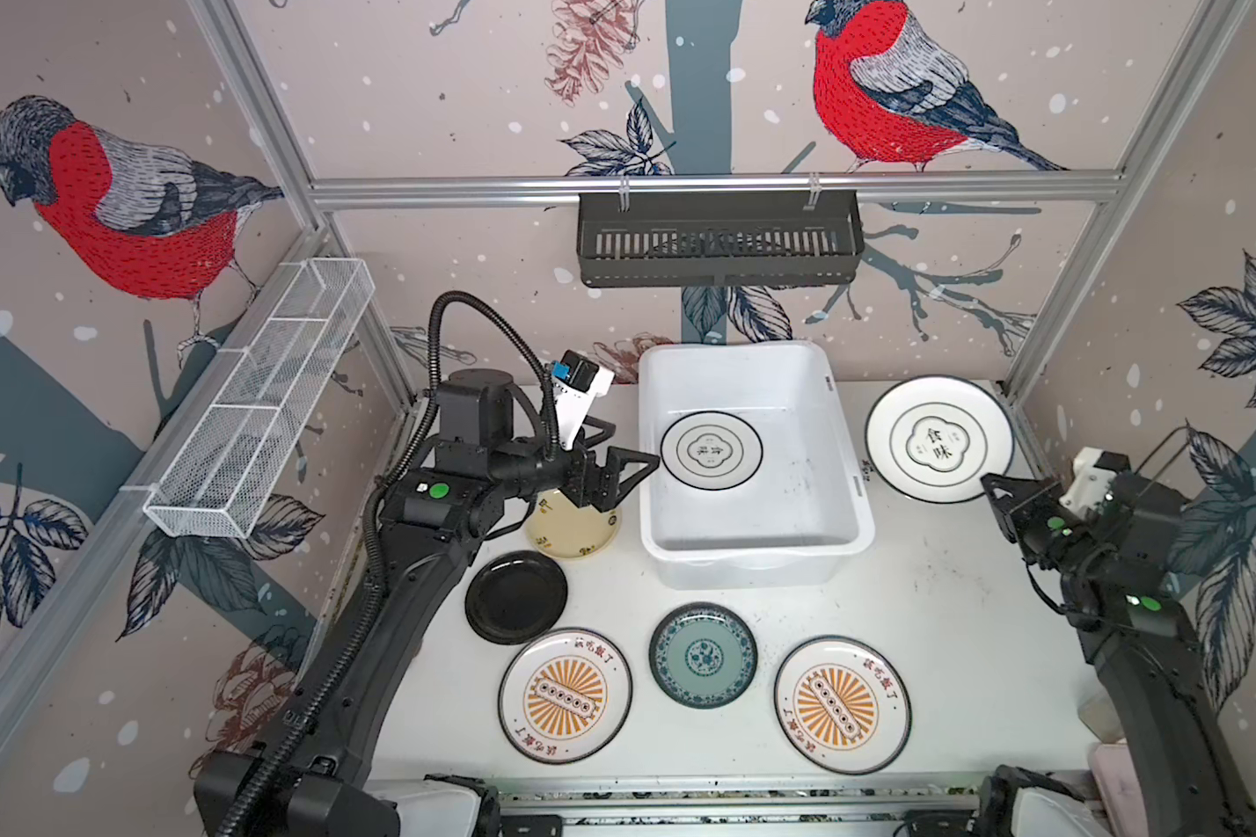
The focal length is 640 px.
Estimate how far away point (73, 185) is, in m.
0.610
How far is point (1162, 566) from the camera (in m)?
0.577
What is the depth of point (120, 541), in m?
0.610
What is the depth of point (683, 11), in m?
0.808
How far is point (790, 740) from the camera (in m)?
0.815
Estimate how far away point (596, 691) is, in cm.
86.9
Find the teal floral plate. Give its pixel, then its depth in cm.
(704, 655), 89.8 cm
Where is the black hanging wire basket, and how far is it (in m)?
(675, 239), 1.080 m
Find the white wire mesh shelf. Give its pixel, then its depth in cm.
(208, 489), 70.7 cm
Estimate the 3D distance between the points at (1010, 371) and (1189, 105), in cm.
49.5
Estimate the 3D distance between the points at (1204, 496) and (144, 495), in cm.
120.9
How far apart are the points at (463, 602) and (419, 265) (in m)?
0.561
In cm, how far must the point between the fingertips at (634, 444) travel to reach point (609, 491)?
10.0
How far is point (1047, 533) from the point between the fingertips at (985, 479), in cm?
12.8
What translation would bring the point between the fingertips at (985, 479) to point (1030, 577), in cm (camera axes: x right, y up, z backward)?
-0.4, -9.9, 10.7
